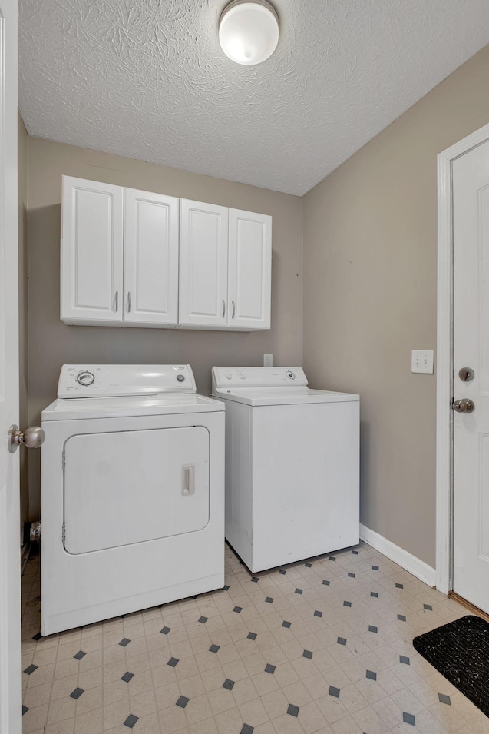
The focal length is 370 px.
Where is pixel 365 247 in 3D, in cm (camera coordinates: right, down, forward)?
(73, -72, 222)

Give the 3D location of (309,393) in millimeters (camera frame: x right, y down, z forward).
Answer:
(424, 170, 2377)

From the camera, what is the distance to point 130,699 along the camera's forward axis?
1.19m

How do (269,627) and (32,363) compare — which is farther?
(32,363)

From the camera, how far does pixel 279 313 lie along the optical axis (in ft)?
9.29

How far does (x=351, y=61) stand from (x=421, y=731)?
97.9 inches

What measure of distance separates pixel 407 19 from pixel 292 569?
2504 mm

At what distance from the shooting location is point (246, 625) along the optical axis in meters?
1.52

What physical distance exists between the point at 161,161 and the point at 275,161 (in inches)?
29.6

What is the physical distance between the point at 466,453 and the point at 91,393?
1.90 meters

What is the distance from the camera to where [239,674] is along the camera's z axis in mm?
1286

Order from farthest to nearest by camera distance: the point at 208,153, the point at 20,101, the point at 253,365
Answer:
the point at 253,365
the point at 208,153
the point at 20,101

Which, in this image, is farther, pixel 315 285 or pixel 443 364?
pixel 315 285

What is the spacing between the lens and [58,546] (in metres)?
1.46

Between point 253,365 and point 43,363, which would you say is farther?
point 253,365

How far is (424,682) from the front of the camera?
124 cm

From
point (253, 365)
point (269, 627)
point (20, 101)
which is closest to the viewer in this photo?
point (269, 627)

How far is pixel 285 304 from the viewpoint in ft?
9.38

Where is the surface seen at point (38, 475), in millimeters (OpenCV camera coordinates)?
(-1212, 638, 2152)

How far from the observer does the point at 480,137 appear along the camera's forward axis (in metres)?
1.53

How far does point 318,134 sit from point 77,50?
4.18 ft

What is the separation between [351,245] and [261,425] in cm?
132

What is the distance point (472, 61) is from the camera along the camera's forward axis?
1.58 meters
